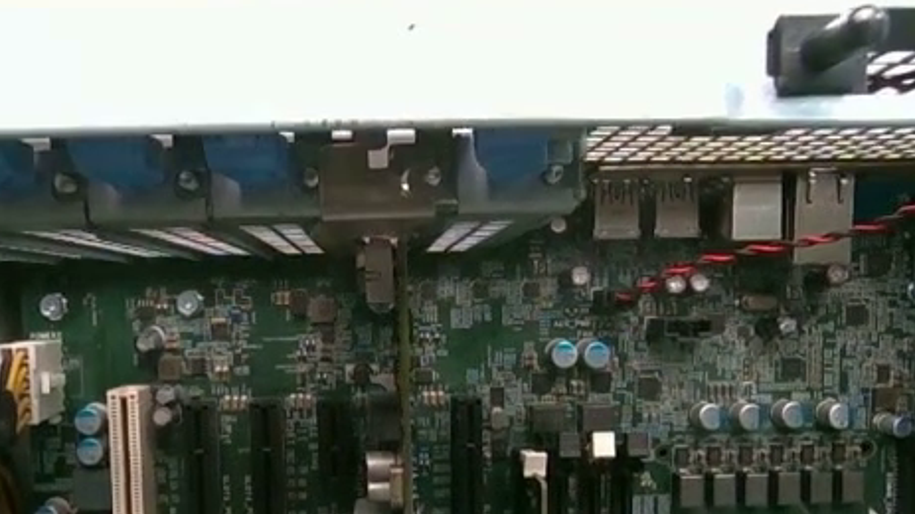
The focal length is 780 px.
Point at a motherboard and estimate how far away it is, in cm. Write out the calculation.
Position in the image: (580, 445)
Endpoints: (35, 444), (902, 461)
Span in the image = √((902 − 35)² + (461 − 444)²) = 867 px
Real span ≈ 27.6 cm
Depth = focal length × real span ÷ span in the image = 780 × 27.6 ÷ 867 = 24.8 cm
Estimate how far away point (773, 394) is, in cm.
24.5
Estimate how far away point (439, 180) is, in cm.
13.1
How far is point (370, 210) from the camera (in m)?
0.131
